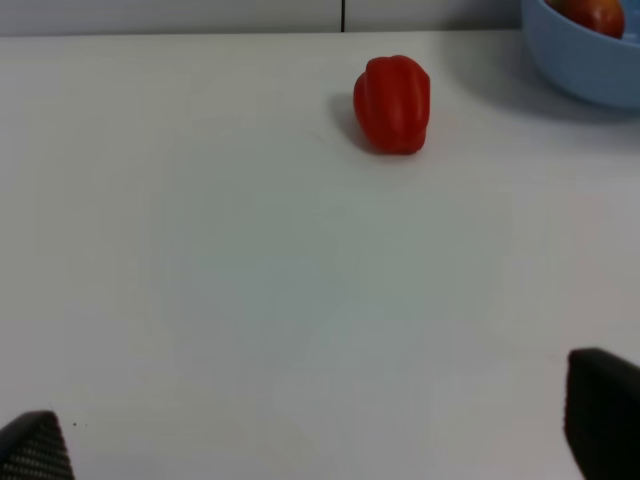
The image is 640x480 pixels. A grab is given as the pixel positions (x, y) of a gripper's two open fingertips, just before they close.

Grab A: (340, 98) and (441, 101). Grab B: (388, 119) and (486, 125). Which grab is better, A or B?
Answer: A

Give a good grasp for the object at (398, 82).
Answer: [[343, 100], [438, 103]]

